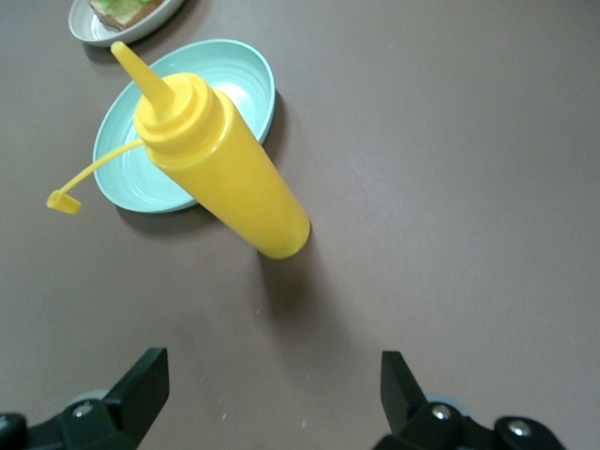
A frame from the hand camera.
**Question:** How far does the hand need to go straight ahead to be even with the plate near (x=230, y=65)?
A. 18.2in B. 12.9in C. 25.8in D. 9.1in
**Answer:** D

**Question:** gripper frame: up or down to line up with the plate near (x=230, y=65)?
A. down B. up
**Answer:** B

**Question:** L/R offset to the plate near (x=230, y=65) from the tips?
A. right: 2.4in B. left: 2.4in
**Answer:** B

